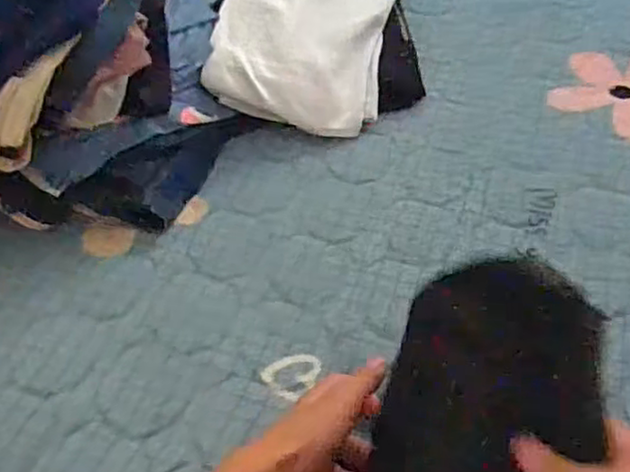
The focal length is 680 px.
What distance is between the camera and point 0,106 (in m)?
0.48

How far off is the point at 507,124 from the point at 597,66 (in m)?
0.17

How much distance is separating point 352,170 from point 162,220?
0.584 ft

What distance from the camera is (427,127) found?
2.172ft

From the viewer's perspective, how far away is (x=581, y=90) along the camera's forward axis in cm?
70.6

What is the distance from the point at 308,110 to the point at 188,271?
197 millimetres

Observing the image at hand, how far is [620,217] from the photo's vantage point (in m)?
0.57

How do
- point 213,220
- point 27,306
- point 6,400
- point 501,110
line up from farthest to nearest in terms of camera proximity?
1. point 501,110
2. point 213,220
3. point 27,306
4. point 6,400

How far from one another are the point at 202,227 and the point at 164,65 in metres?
0.15

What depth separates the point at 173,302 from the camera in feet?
1.75

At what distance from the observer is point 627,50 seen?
749 mm

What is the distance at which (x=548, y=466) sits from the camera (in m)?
0.31

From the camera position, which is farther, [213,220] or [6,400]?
[213,220]

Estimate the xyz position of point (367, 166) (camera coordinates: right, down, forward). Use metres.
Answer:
(0.049, -0.064, 0.634)

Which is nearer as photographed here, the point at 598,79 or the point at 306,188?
the point at 306,188

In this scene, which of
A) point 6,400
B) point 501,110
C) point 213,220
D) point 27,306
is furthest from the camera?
point 501,110

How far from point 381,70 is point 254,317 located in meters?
0.31

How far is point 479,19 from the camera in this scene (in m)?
0.79

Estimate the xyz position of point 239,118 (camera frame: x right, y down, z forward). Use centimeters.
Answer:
(-7.2, -11.1, 65.8)

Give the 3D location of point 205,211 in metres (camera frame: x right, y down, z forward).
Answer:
(-0.097, -0.021, 0.609)

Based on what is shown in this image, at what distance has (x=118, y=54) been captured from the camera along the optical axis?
57.3 cm

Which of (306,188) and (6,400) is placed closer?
(6,400)

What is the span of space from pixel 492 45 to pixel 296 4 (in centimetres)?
22.4
